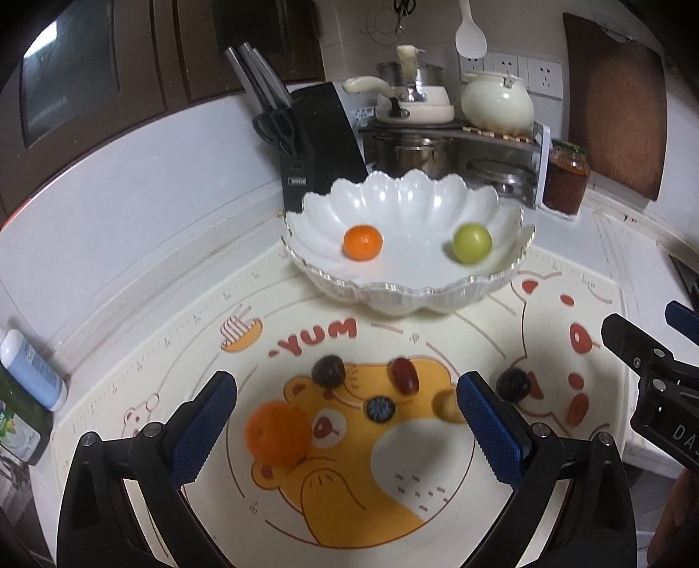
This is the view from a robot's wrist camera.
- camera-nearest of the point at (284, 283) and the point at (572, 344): the point at (572, 344)
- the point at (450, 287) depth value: 18.1 cm
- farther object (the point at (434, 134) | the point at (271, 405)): the point at (434, 134)
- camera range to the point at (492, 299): 25.9 cm
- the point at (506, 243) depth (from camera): 27.2 cm
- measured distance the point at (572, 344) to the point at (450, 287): 16.2 cm
